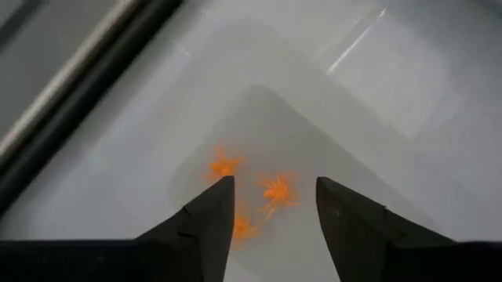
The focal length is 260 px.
Prompt: on the wrist cam picture how far up or down is the orange spider at (x=279, y=192) from where the fingers aim
Report lengths in mm.
Response: down 35 millimetres

Prompt: if the hand moves 80 millimetres straight ahead, does it still fall short of the orange spider at (x=279, y=192)
Response: no

Prompt: How far should the hand move laterally to line up with the orange spider at (x=279, y=192)? Report lengths in mm.
Response: right 8 millimetres

